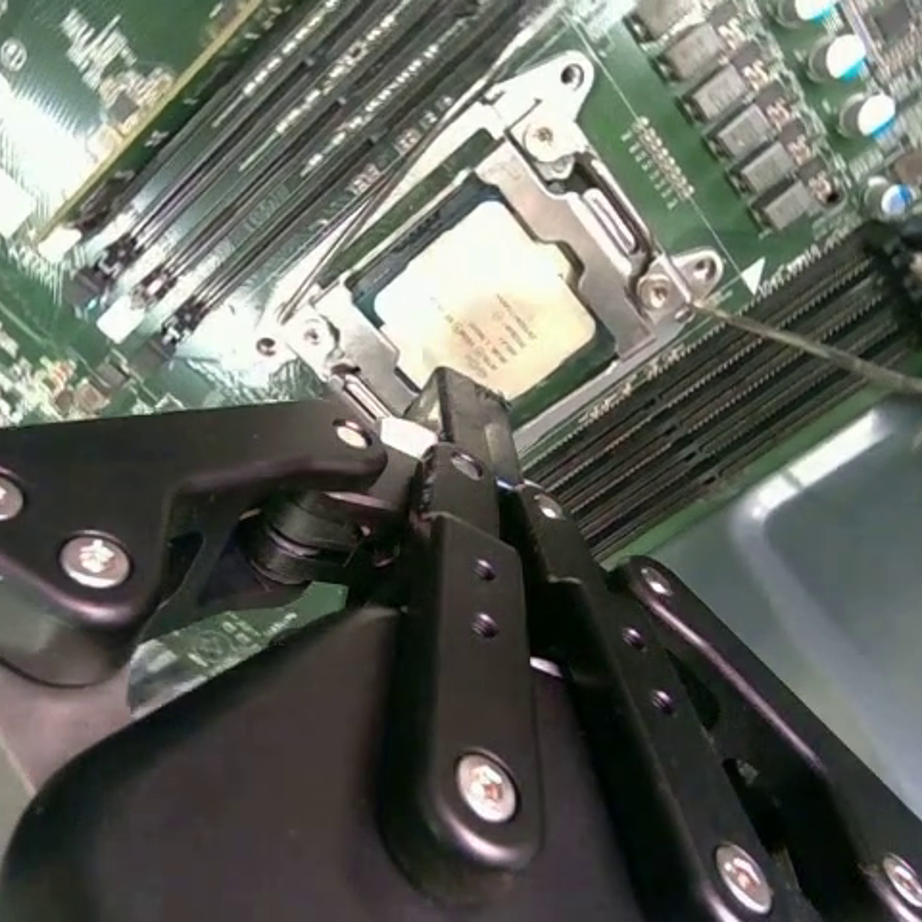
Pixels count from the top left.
### Looking at the picture, what's the actual width of the cpu? Answer in a sentence.
The cpu has a width of 0.048 metres.

### Report the point-to-point distance between the dark metal-framed socket at pixel column 561, row 145 and the thin socket lever at pixel column 811, row 346. Answer in a sentence.
As the crow flies, the dark metal-framed socket to the thin socket lever is 0.083 metres.

